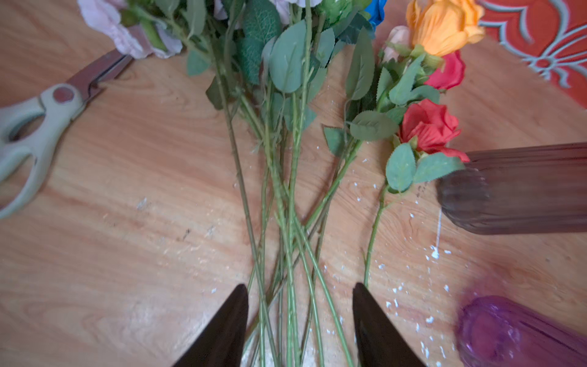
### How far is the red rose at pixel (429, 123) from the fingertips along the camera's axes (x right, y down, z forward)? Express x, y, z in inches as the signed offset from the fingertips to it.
[6.1, -4.3, 5.9]

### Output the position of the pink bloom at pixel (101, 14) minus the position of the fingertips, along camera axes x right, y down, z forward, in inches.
[-6.4, -6.9, 2.9]

